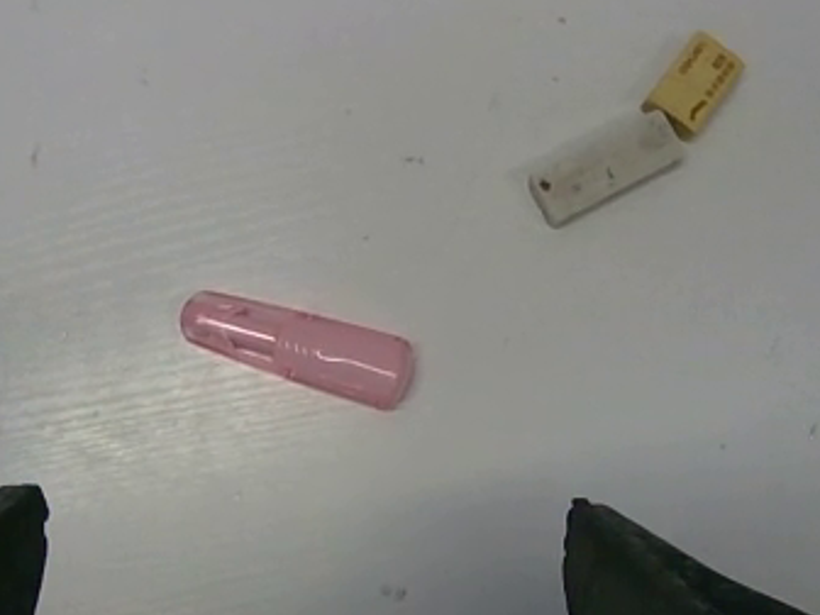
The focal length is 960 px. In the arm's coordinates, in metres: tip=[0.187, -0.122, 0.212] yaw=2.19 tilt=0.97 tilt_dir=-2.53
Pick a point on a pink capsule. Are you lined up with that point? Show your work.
Pink capsule: pixel (350, 362)
Spot straight below the gripper: (320, 502)
Gap right in the image ≈ 0.011 m
Gap up in the image ≈ 0.050 m
Image right, in the arm's axes = (cos(yaw), sin(yaw)) = (cos(2.19), sin(2.19)) = (-0.580, 0.814)
Image up, in the arm's axes = (-sin(yaw), cos(yaw)) = (-0.814, -0.580)
Move = gap right · image right + gap up · image up = 0.011 · (-0.580, 0.814) + 0.050 · (-0.814, -0.580) = (-0.047, -0.020) m
New position = tip + move = (0.187, -0.122) + (-0.047, -0.020) = (0.140, -0.142) m
Distance to move = √((-0.047)² + (-0.020)²) = 0.051 m
Lined up (within 0.02 m)? 0.051 ≥ 0.02, so no
